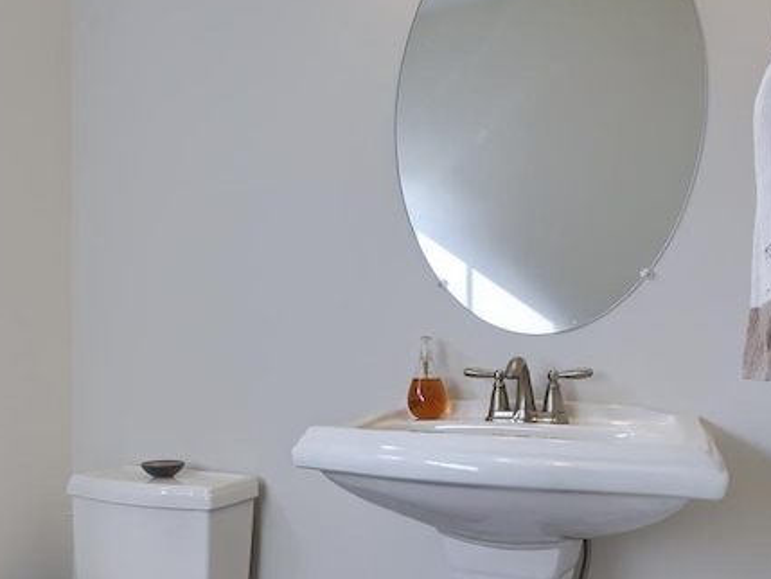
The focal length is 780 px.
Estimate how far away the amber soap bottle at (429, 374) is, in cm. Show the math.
Opposite edges: (428, 336), (428, 421)
Real span: about 16.7 cm
Apparent span = 421 - 336 = 85 px
Distance = focal length * real span / apparent span = 780 * 16.7 / 85 = 153.2 cm
